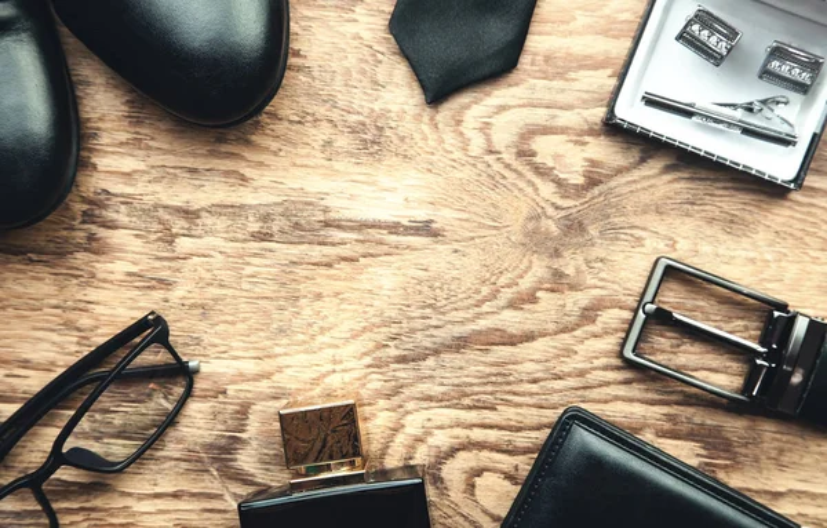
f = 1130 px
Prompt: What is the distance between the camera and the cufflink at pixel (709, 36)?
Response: 39.6 centimeters, roughly.

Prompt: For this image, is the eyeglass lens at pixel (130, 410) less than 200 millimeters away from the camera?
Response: No

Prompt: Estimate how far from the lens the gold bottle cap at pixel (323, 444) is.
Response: Approximately 39.5 centimeters.

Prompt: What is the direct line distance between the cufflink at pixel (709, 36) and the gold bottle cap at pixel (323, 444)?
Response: That's roughly 19.7 centimeters.

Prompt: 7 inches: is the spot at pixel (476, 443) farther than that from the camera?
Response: Yes

